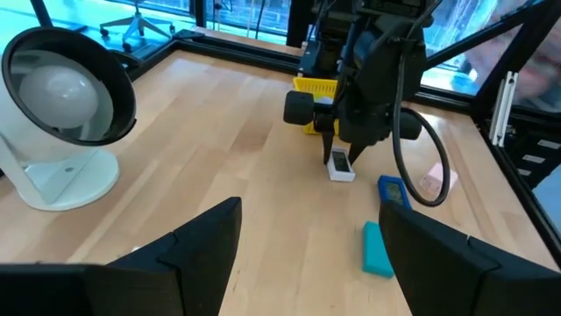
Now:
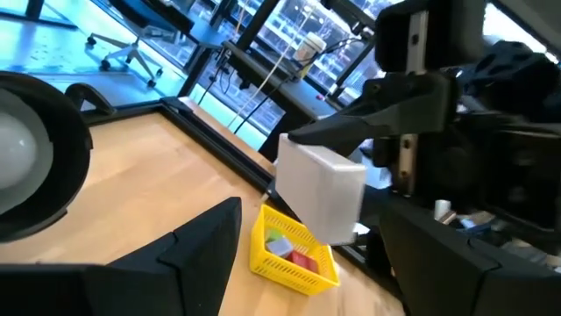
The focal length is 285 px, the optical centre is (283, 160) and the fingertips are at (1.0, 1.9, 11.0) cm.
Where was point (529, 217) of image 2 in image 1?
out of view
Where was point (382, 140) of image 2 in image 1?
out of view
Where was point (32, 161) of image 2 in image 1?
[95, 95]
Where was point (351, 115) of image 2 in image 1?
out of view
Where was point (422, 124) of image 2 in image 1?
out of view
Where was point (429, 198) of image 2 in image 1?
out of view
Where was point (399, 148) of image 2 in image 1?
out of view
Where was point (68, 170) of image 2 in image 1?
[124, 100]
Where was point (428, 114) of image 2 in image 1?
out of view
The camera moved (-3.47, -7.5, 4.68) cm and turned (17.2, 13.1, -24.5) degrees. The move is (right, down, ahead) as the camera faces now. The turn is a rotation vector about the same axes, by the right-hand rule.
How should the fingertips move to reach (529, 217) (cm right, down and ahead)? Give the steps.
In image 1: out of view, so can't triangulate
Depth by eye ≈ 13.6 cm
Right of the camera ≈ 11.9 cm
Down from the camera ≈ 2.7 cm
Offset = (right, down, depth) − fingertips = (11.9, 2.7, 13.6) − (1.0, 1.9, 11.0) = (10.9, 0.8, 2.6) cm
Between the fingers? no
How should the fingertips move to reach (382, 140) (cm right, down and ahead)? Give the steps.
In image 1: out of view, so can't triangulate
Depth by eye ≈ 19.5 cm
Right of the camera = (x − centre x) × depth / focal length = (382 − 283) × 19.5 / 285 = 6.8 cm
Down from the camera = (y − centre y) × depth / focal length = (140 − 160) × 19.5 / 285 = -1.4 cm
Offset = (right, down, depth) − fingertips = (6.8, -1.4, 19.5) − (1.0, 1.9, 11.0) = (5.8, -3.3, 8.5) cm
Between the fingers? no
